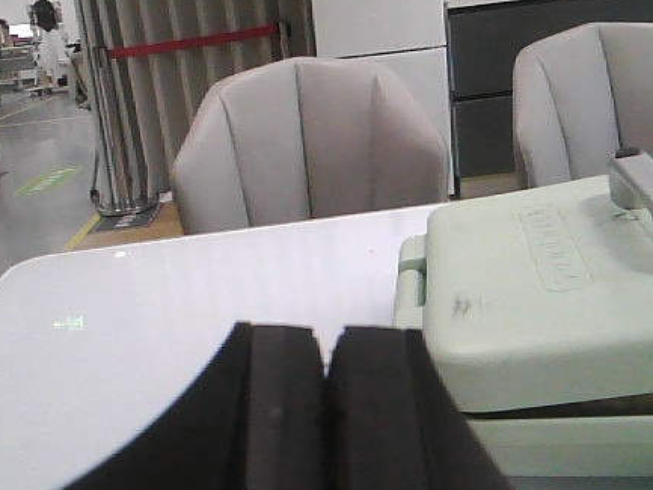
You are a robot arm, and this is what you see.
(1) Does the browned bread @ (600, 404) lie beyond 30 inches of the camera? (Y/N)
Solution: N.
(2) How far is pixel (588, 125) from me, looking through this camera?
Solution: 52.8 inches.
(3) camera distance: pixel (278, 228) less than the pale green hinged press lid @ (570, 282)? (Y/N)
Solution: N.
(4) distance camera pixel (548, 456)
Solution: 14.6 inches.
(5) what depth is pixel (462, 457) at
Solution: 3.3 inches.
